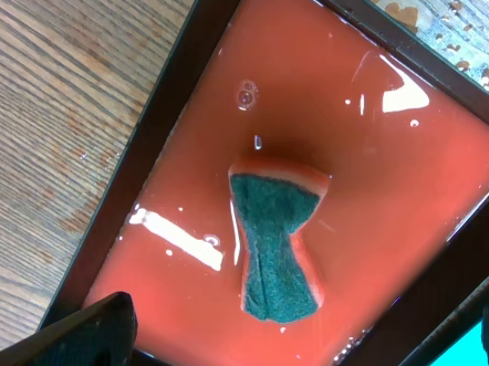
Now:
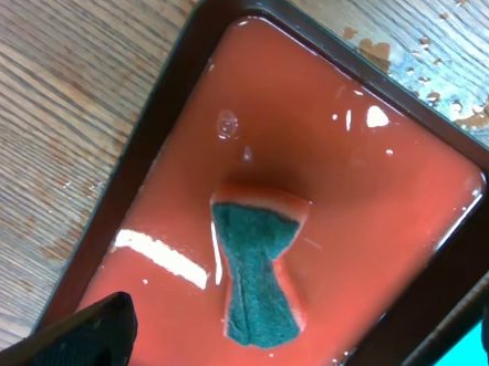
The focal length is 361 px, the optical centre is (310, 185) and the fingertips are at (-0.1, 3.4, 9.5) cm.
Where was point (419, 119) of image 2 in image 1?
[448, 89]
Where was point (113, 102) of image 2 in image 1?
[129, 70]
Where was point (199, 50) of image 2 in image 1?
[218, 14]
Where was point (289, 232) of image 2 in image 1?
[308, 206]
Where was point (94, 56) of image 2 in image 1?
[110, 22]
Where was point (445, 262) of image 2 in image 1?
[466, 243]
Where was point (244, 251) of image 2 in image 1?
[263, 224]
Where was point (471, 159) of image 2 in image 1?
out of view
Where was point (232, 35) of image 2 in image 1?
out of view
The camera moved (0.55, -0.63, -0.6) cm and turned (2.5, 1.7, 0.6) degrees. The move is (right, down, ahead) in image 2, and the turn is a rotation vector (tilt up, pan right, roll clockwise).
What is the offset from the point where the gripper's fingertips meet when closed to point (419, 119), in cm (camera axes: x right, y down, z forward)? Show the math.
Match in image 1: (448, 89)
Lens distortion: small
Without the rotation = (448, 89) rotated by (-2.5, -1.7, -0.6) degrees = (434, 105)
Disparity in x = 434 - 419 = 15 px
Pixels from centre = 434 - 310 = 124 px
Depth = (focal length × move right - pixels from centre × move ahead) / disparity = (361 × 0.55 - 124 × (-0.6)) / 15 = (198.55 - (-74.4)) / 15 = 272.95 / 15 = 18.2 cm
Right of the camera = (x - centre x) × depth / focal length = (419 - 310) × 18.2 / 361 = 5.5 cm
Down from the camera = (y - centre y) × depth / focal length = (119 - 185) × 18.2 / 361 = -3.3 cm
Offset = (right, down, depth) - fingertips = (5.5, -3.3, 18.2) - (-0.1, 3.4, 9.5) = (5.6, -6.7, 8.7) cm
If I closed now, would that point be between the fingertips? no
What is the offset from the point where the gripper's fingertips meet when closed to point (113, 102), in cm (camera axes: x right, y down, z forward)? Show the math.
Match in image 1: (129, 70)
Lens distortion: small
Without the rotation = (129, 70) rotated by (-2.5, -1.7, -0.6) degrees = (117, 87)
Disparity in y = 87 - 102 = -15 px
Pixels from centre = 87 - 185 = -98 px
Depth = (focal length × move down - pixels from centre × move ahead) / disparity = (361 × (-0.63) - (-98) × (-0.6)) / (-15) = (-227.43 - 58.8) / (-15) = -286.23 / (-15) = 19.1 cm
Right of the camera = (x - centre x) × depth / focal length = (113 - 310) × 19.1 / 361 = -10.4 cm
Down from the camera = (y - centre y) × depth / focal length = (102 - 185) × 19.1 / 361 = -4.4 cm
Offset = (right, down, depth) - fingertips = (-10.4, -4.4, 19.1) - (-0.1, 3.4, 9.5) = (-10.3, -7.8, 9.6) cm
If I closed now, would that point be between the fingertips? no
